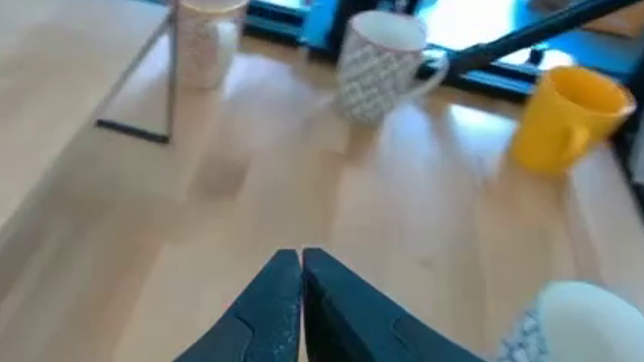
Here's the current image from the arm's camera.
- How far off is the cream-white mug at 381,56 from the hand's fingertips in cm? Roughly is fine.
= 45
